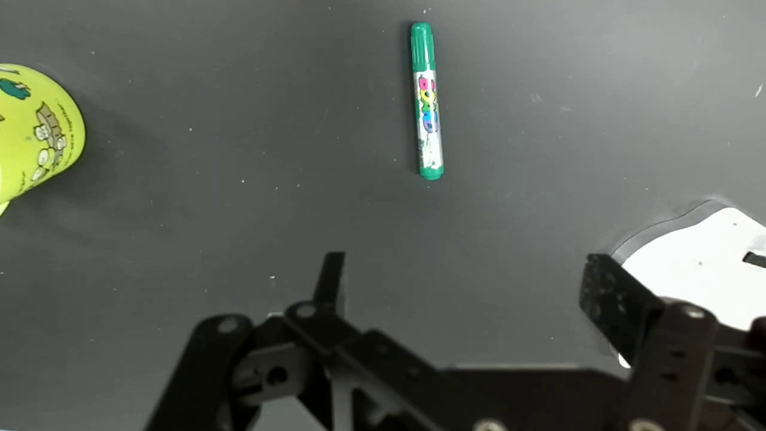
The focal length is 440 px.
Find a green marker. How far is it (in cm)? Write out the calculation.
Pixel: (428, 108)
Edge pixels: (419, 22), (432, 180)
Apparent size = sqrt((432 - 419)**2 + (180 - 22)**2) = 159 px
True size ~ 11.9 cm
Distance = focal length * true size / apparent size = 440 * 11.9 / 159 = 32.9 cm
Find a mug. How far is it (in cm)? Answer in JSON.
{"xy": [38, 134], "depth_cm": 28.8}
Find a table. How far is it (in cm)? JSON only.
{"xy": [268, 210], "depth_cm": 38.1}
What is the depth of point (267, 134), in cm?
35.4
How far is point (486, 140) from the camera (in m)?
0.372
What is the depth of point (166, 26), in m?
0.316
